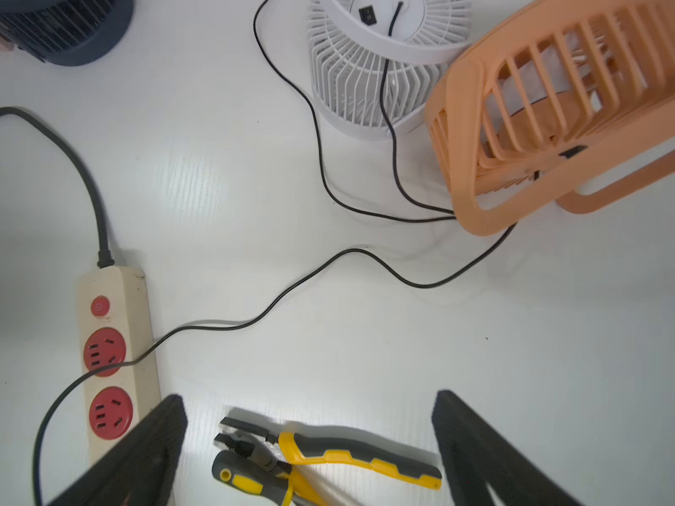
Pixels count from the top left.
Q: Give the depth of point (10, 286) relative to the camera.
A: About 25.6 centimetres
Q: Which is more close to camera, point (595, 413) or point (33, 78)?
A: Point (595, 413)
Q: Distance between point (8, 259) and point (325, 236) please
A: About 33.3 centimetres
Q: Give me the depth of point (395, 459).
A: About 23.2 centimetres
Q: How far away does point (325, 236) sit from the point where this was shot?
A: About 26.5 centimetres
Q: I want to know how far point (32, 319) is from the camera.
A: About 25.2 centimetres
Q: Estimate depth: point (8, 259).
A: About 26.0 centimetres
